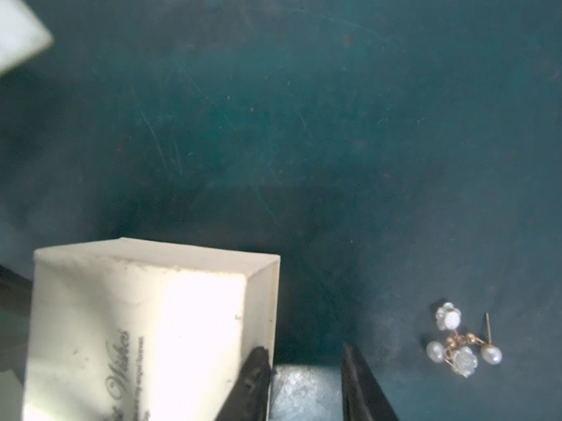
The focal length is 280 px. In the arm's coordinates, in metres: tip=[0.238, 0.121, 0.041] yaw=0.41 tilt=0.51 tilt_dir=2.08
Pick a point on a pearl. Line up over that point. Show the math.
Pearl: at (492, 354)
Going straight down, the gripper lands at: (298, 329)
Gap right in the picture ≈ 0.086 m
Gap up in the picture ≈ -0.008 m
Picture right, in the arm's axes = (cos(yaw), sin(yaw)) = (cos(0.41), sin(0.41)) = (0.917, 0.399)
Picture up, in the arm's axes = (-sin(yaw), cos(yaw)) = (-0.399, 0.917)
Move = gap right * picture right + gap up * picture up = 0.086 * (0.917, 0.399) + (-0.008) * (-0.399, 0.917) = (0.082, 0.027) m
Goal = tip + move = (0.238, 0.121) + (0.082, 0.027) = (0.320, 0.148) m
Distance to move = sqrt(0.082^2 + 0.027^2) = 0.086 m
Already lined up (within 0.02 m)? 0.086 >= 0.02, so no
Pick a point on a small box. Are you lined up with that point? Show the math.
Small box: at (151, 317)
Going straight down, the gripper lands at: (298, 329)
Gap right in the picture ≈ -0.044 m
Gap up in the picture ≈ 0.018 m
Picture right, in the arm's axes = (cos(yaw), sin(yaw)) = (cos(0.41), sin(0.41)) = (0.917, 0.399)
Picture up, in the arm's axes = (-sin(yaw), cos(yaw)) = (-0.399, 0.917)
Move = gap right * picture right + gap up * picture up = -0.044 * (0.917, 0.399) + 0.018 * (-0.399, 0.917) = (-0.048, -0.001) m
Goal = tip + move = (0.238, 0.121) + (-0.048, -0.001) = (0.190, 0.120) m
Distance to move = sqrt((-0.048)^2 + (-0.001)^2) = 0.048 m
Lined up (within 0.02 m)? 0.048 >= 0.02, so no
